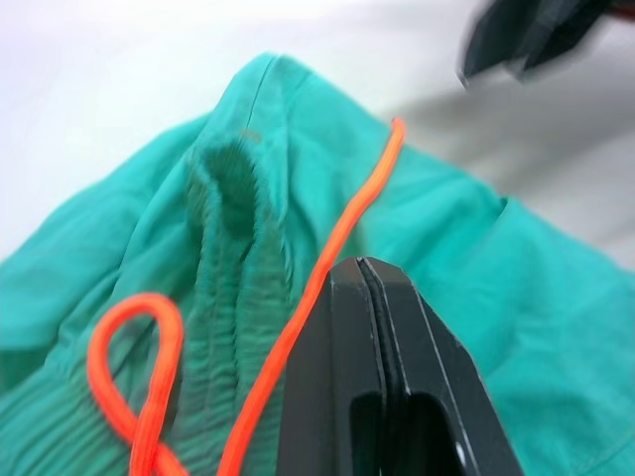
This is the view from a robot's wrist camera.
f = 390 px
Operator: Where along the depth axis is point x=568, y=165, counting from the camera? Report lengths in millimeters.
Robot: 196mm
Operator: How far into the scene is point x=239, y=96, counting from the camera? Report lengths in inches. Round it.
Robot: 7in
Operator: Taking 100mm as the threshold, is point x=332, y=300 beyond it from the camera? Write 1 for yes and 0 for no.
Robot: 0
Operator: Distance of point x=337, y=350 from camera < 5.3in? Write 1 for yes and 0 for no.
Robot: 1
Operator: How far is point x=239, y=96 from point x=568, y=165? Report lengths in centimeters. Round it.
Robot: 17cm
